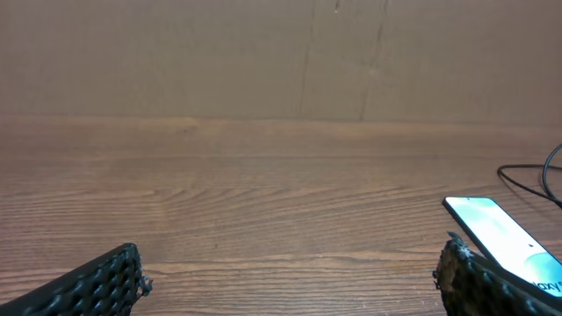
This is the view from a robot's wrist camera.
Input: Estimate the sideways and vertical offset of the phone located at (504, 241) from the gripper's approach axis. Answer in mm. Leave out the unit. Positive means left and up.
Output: (-269, -167)
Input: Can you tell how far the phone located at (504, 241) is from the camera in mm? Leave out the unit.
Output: 339
